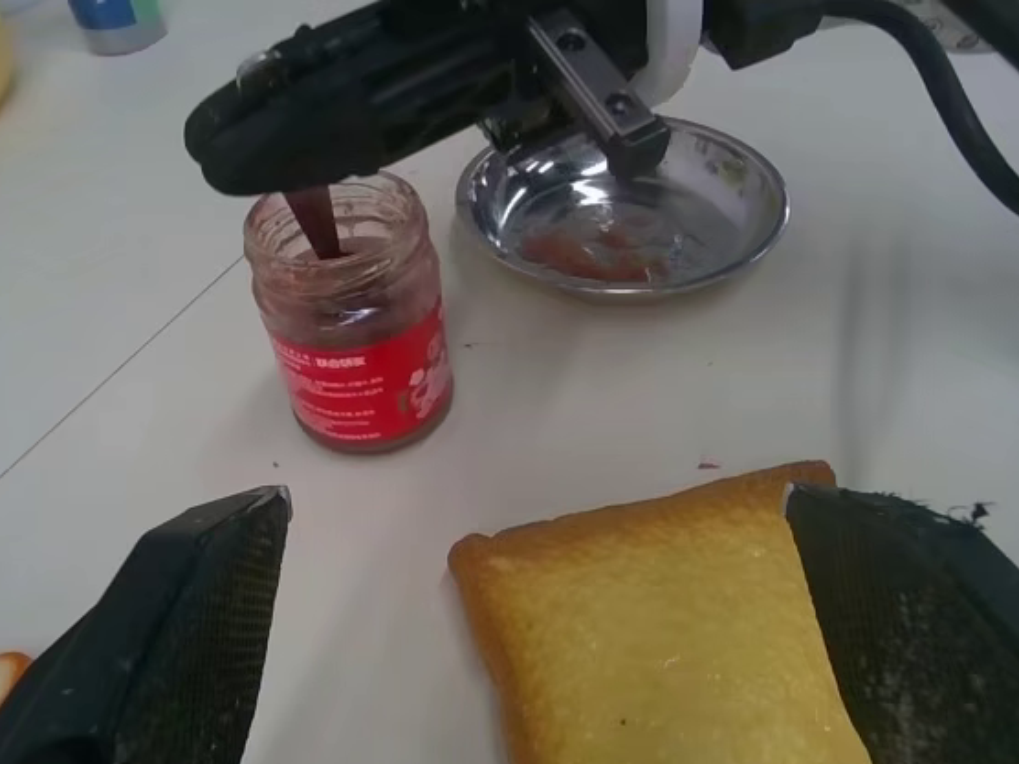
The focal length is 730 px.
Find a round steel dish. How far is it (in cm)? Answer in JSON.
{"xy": [598, 237], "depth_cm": 32.6}
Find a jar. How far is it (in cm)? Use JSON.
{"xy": [354, 319], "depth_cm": 20.7}
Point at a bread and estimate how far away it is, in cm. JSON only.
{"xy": [684, 742], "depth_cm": 16.3}
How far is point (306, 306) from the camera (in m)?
0.202
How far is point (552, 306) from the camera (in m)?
0.301
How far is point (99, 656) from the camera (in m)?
0.061
